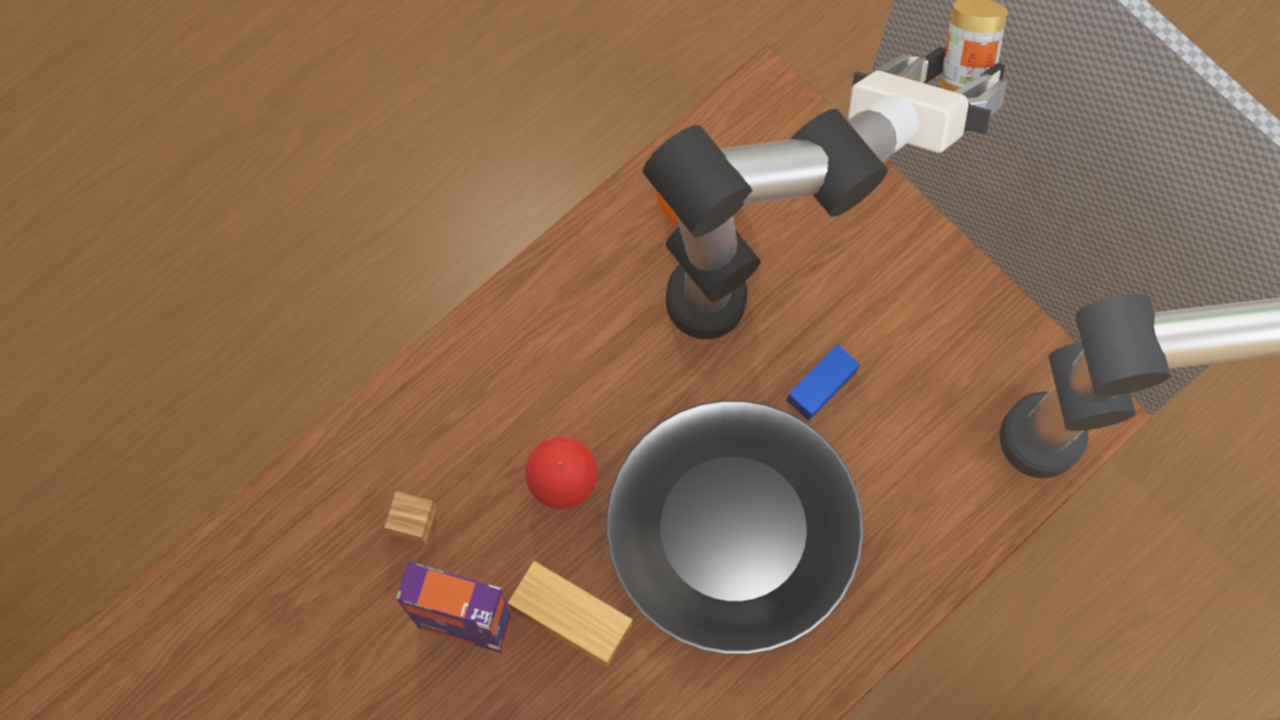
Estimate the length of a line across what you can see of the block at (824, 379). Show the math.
True size ≈ 7.4 cm
Opposite edges: (796, 409), (849, 355)
Apparent size = √((849 − 796)² + (409 − 355)²) = 76 px
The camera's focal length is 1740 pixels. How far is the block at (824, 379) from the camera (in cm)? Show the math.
Distance = focal length × true size / apparent size = 1740 × 7.4 / 76 = 169.4 cm
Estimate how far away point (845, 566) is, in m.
1.62
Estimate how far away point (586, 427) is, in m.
1.68
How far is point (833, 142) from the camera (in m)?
1.39
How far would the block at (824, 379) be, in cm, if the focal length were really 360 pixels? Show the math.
Distance = focal length × true size / apparent size = 360 × 7.4 / 76 = 35.1 cm
